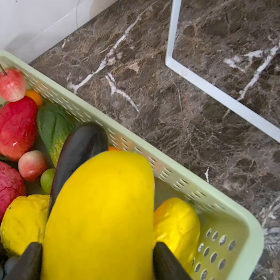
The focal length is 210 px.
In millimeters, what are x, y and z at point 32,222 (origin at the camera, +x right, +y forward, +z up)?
(-99, 173, -71)

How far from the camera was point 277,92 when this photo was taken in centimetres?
27.3

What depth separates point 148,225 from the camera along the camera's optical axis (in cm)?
8.7

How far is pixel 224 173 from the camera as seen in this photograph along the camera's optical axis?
0.824ft

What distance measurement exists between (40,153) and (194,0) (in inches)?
11.34

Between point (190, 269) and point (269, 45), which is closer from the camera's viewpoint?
point (190, 269)

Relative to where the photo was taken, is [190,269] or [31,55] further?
[31,55]

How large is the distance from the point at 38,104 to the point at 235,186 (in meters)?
0.242

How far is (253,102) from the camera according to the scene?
0.271 meters

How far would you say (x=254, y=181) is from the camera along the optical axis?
0.249m

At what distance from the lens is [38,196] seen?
0.189 metres

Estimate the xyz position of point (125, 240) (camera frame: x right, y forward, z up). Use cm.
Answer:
(-0.6, 7.7, -3.5)

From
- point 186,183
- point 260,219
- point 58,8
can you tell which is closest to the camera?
point 186,183

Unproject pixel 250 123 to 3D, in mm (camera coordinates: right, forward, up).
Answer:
(120, 264, 17)

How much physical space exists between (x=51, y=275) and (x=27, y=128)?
190mm

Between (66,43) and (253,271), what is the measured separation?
34.7cm

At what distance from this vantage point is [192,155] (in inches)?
10.08

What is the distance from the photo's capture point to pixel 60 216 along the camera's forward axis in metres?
0.077

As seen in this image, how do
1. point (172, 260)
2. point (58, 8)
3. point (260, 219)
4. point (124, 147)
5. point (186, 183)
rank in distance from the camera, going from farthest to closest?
point (58, 8) → point (260, 219) → point (124, 147) → point (186, 183) → point (172, 260)

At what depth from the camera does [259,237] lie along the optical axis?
0.523ft

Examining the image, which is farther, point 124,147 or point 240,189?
point 240,189

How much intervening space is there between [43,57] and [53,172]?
0.177 metres

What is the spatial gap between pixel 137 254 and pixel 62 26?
32.5cm
